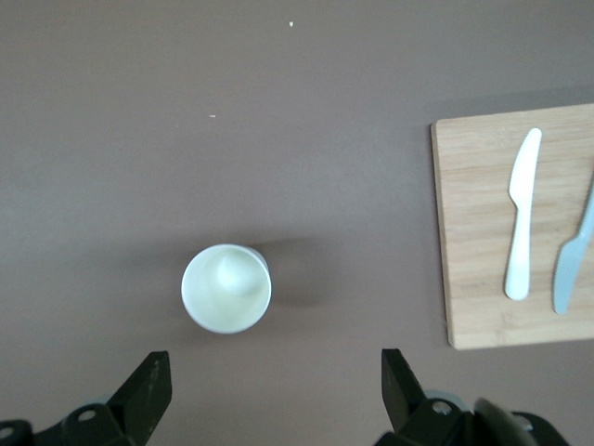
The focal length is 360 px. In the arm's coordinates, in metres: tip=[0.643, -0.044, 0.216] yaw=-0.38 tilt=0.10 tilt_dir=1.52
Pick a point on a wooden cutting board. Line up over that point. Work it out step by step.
Wooden cutting board: pixel (474, 232)
Where the gripper would land: (293, 275)
Error right in the picture ≈ 0.186 m
Error up in the picture ≈ 0.044 m
Picture right, in the arm's axes = (cos(yaw), sin(yaw)) = (cos(-0.38), sin(-0.38)) = (0.929, -0.371)
Picture up, in the arm's axes = (-sin(yaw), cos(yaw)) = (0.371, 0.929)
Move = error right × picture right + error up × picture up = 0.186 × (0.929, -0.371) + 0.044 × (0.371, 0.929) = (0.189, -0.028) m
New position = tip + move = (0.643, -0.044) + (0.189, -0.028) = (0.832, -0.072) m
Distance to move = √(0.189² + (-0.028)²) = 0.191 m
Lined up before moving (within 0.02 m)? 0.191 ≥ 0.02, so no
